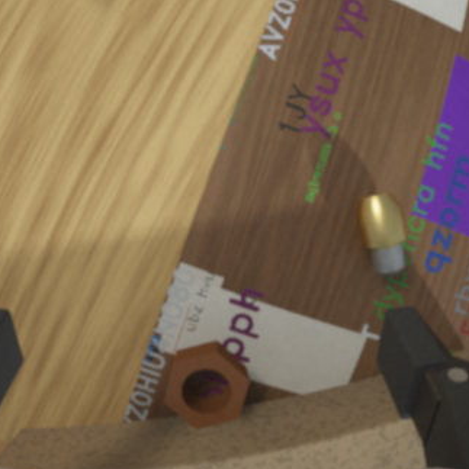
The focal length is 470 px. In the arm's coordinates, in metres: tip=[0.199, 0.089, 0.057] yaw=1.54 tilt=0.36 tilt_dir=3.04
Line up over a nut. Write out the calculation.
Nut: pixel (206, 407)
Spot straight below the gripper: (201, 291)
Offset right in the picture ≈ 0.001 m
Offset up in the picture ≈ -0.049 m
Picture right, in the arm's axes = (cos(yaw), sin(yaw)) = (cos(1.54), sin(1.54)) = (0.031, 1.000)
Picture up, in the arm's axes = (-sin(yaw), cos(yaw)) = (-1.000, 0.031)
Move = offset right × picture right + offset up × picture up = 0.001 × (0.031, 1.000) + (-0.049) × (-1.000, 0.031) = (0.049, -0.001) m
Target = tip + move = (0.199, 0.089) + (0.049, -0.001) = (0.248, 0.088) m
Length of the move = √(0.049² + (-0.001)²) = 0.049 m
Lined up already (within 0.02 m)? 0.049 ≥ 0.02, so no
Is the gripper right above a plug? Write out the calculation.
Plug: pixel (382, 231)
Spot straight below the gripper: (201, 291)
Offset right in the picture ≈ 0.072 m
Offset up in the picture ≈ 0.026 m
Picture right, in the arm's axes = (cos(yaw), sin(yaw)) = (cos(1.54), sin(1.54)) = (0.031, 1.000)
Picture up, in the arm's axes = (-sin(yaw), cos(yaw)) = (-1.000, 0.031)
Move = offset right × picture right + offset up × picture up = 0.072 × (0.031, 1.000) + 0.026 × (-1.000, 0.031) = (-0.024, 0.073) m
Target = tip + move = (0.199, 0.089) + (-0.024, 0.073) = (0.175, 0.162) m
Length of the move = √((-0.024)² + 0.073²) = 0.077 m
Lined up (within 0.02 m)? 0.077 ≥ 0.02, so no
